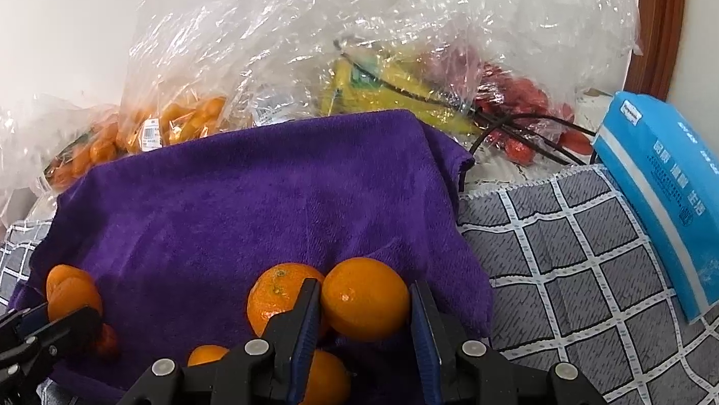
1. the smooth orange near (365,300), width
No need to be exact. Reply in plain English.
The smooth orange near (365,300) is roughly 0.03m across.
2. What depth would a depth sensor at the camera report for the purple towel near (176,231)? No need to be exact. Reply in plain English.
The camera sees the purple towel near (176,231) at a depth of 0.21m.
